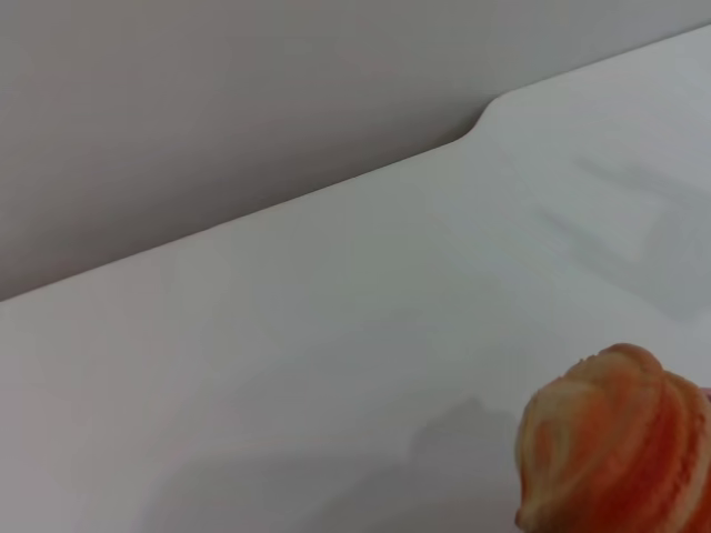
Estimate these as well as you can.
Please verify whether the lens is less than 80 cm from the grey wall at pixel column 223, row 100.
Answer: Yes.
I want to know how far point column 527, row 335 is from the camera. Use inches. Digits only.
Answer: 12.8
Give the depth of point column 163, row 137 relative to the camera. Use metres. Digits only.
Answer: 0.331
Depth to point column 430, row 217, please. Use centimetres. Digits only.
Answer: 37.2
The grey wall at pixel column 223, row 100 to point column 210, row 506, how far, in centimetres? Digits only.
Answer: 18.9
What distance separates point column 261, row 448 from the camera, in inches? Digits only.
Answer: 11.0
